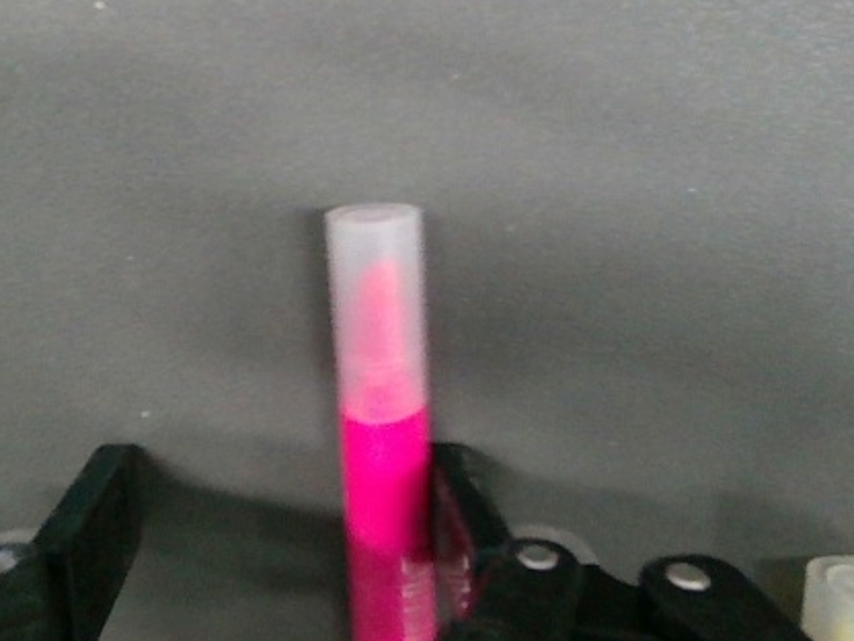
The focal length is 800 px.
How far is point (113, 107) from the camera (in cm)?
13.3
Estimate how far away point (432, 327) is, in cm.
14.1
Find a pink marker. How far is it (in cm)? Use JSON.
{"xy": [376, 247], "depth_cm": 12.7}
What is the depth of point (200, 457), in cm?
14.8
